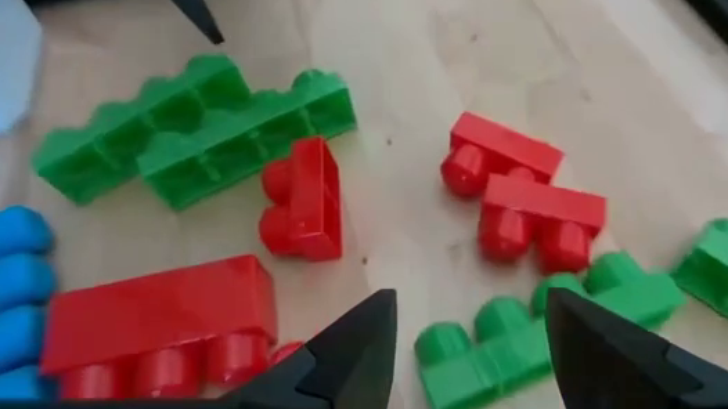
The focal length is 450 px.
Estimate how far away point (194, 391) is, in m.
0.205
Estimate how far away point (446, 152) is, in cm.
28.3
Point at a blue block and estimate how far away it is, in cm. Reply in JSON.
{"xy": [15, 227], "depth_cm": 23.0}
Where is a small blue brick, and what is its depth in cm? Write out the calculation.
Location: (15, 325)
Endpoints: (13, 308), (13, 368)
Size in the image = 368 − 308 = 60 px
Actual size ≈ 2.7 cm
Depth = focal length × actual size / size in the image = 450 × 2.7 / 60 = 20.2 cm
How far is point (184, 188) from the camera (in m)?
0.261
